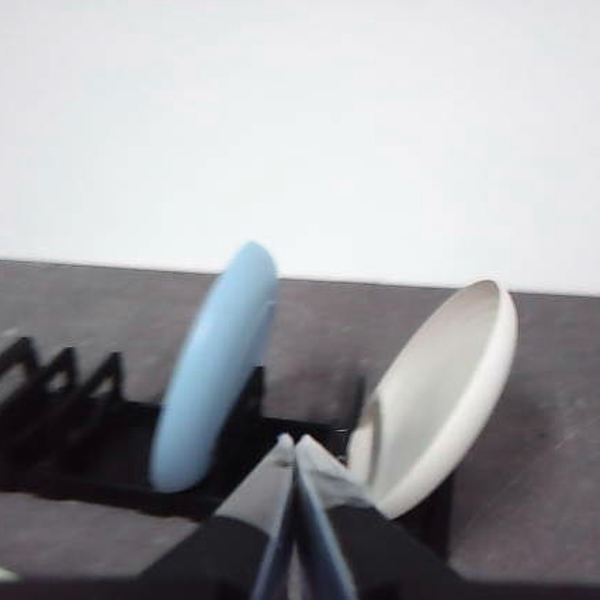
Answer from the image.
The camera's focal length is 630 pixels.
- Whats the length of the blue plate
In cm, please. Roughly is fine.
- Roughly 18 cm.
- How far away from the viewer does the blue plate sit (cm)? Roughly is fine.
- Roughly 38 cm.
